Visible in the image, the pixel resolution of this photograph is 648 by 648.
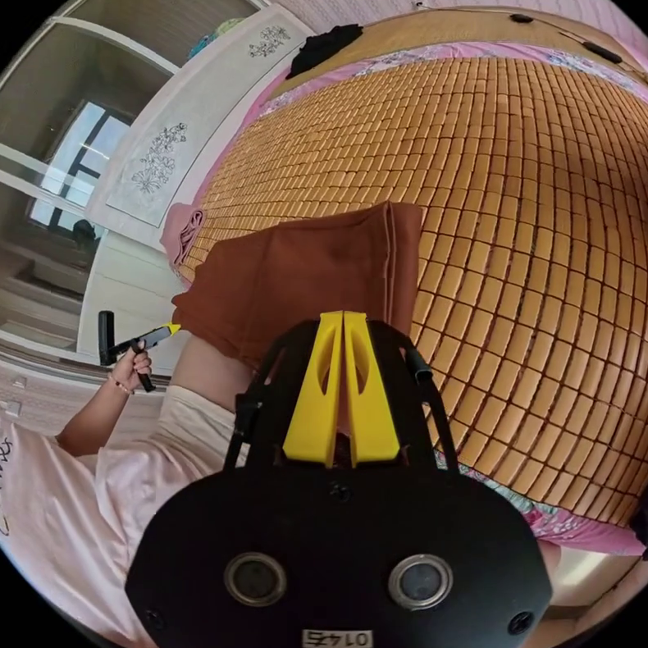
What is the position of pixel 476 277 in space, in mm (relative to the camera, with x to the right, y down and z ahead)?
(185, -55, 239)

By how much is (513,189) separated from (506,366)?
0.244 meters

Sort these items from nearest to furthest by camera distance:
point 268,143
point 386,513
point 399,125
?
point 386,513
point 399,125
point 268,143

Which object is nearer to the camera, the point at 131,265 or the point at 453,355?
the point at 453,355

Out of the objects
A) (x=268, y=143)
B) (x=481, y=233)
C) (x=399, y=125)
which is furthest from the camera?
(x=268, y=143)

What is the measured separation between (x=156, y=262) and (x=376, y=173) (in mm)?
1545

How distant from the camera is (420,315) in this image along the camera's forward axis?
0.897 feet

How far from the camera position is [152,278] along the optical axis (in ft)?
4.306

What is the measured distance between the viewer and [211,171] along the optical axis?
3.536ft

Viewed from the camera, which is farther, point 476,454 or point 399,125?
point 399,125

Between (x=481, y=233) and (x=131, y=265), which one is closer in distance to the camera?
(x=481, y=233)

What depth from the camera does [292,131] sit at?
0.616 metres

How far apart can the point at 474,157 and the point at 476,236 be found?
0.532 feet

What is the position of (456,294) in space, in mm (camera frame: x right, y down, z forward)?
(162, -34, 252)

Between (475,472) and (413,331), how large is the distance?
189mm

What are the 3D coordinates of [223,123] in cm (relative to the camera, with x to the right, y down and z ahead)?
(-64.5, -121.5, 100.6)

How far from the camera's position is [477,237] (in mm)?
243

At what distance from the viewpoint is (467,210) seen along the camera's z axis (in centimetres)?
25.5

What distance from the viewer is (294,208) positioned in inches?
18.86

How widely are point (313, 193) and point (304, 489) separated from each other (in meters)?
0.525

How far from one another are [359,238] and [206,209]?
90.6 cm

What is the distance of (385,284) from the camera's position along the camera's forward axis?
27.7 centimetres

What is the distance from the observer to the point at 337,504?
44 millimetres
